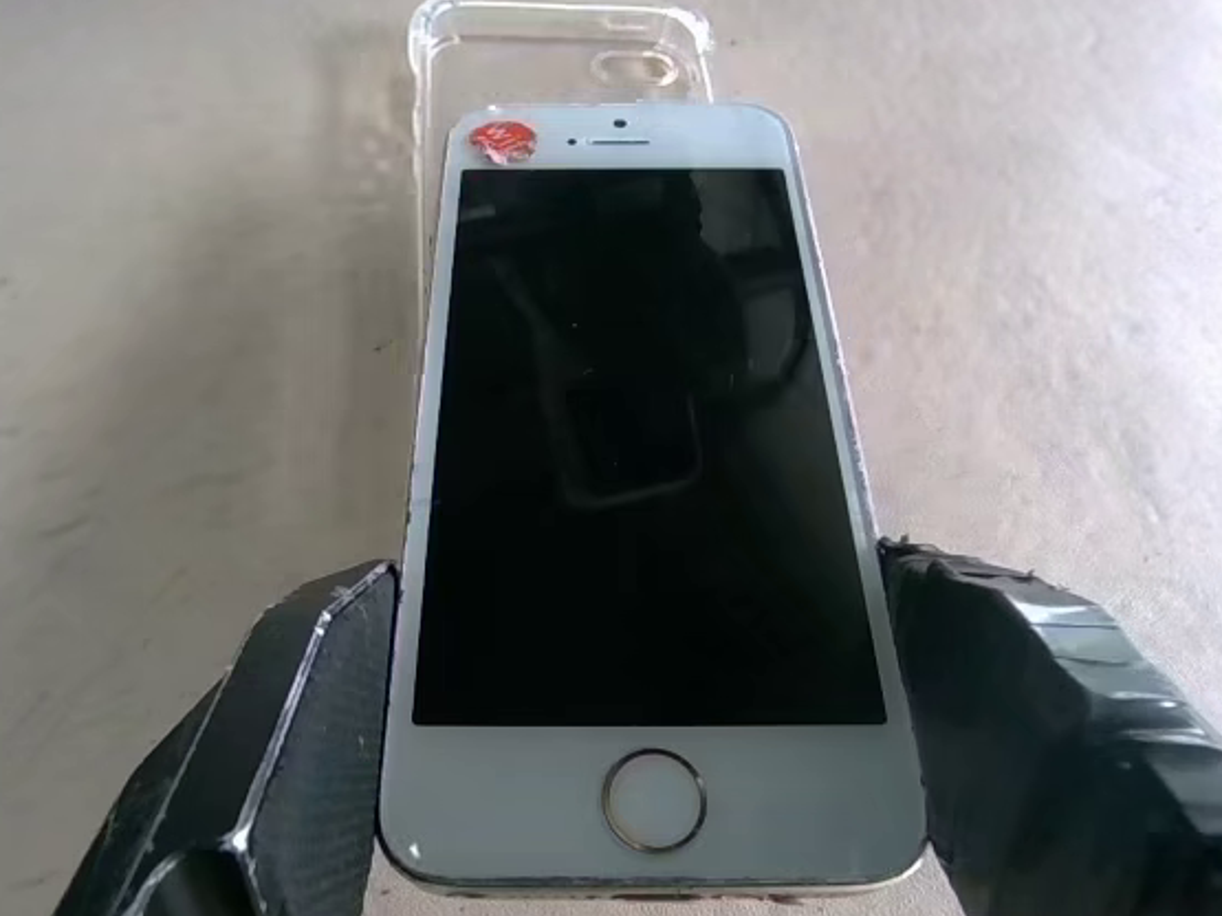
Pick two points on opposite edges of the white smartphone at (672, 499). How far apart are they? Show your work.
Physical size ≈ 5.4 cm
Opposite edges: (410, 499), (864, 499)
Apparent size = 864 - 410 = 454 px
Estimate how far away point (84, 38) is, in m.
0.173
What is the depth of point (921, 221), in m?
0.179
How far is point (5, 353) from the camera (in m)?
0.143
